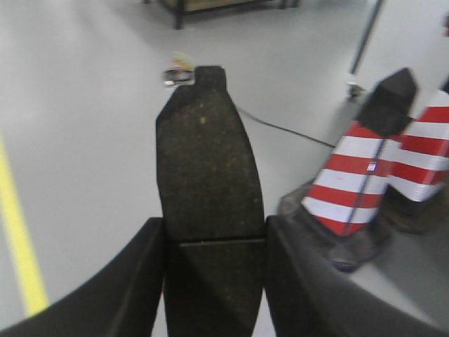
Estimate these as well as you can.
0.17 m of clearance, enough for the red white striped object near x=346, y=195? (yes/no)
No.
